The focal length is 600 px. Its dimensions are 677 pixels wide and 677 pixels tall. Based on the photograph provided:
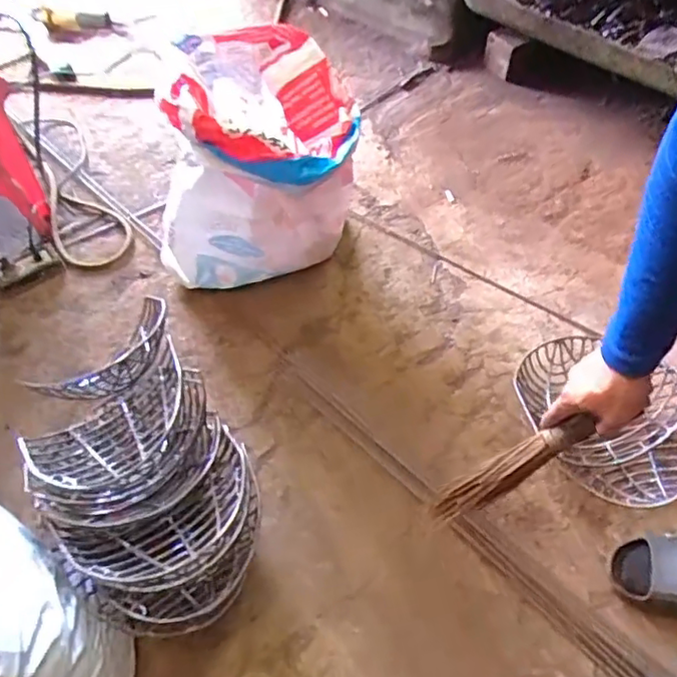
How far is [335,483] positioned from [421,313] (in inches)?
15.75

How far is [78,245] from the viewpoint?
1263 millimetres

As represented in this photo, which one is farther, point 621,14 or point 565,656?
point 621,14

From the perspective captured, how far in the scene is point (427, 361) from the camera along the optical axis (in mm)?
1141

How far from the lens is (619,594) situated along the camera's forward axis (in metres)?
0.893

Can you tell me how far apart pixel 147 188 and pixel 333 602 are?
968 mm

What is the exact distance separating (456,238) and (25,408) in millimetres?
934

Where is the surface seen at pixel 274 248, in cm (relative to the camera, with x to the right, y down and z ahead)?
(-12.3, -17.3, 115.5)

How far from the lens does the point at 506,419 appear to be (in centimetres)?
107.6

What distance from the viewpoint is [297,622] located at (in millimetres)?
861

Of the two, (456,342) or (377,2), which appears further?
(377,2)

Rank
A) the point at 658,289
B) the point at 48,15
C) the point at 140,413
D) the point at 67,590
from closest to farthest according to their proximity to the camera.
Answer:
1. the point at 658,289
2. the point at 67,590
3. the point at 140,413
4. the point at 48,15

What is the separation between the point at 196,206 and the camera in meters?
1.025

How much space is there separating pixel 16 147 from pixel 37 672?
0.966 metres

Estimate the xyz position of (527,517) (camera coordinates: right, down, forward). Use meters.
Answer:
(0.305, 0.289, 0.963)

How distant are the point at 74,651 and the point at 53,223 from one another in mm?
890

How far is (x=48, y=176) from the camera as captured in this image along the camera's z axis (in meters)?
1.321

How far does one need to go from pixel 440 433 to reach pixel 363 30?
4.069 ft

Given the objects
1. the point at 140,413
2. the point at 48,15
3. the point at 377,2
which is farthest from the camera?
the point at 377,2

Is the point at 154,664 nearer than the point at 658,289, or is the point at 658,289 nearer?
the point at 658,289

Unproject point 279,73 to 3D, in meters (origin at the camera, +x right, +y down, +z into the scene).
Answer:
(-0.103, -0.468, 1.053)

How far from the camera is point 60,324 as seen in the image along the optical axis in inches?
45.54

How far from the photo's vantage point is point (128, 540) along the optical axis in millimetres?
862
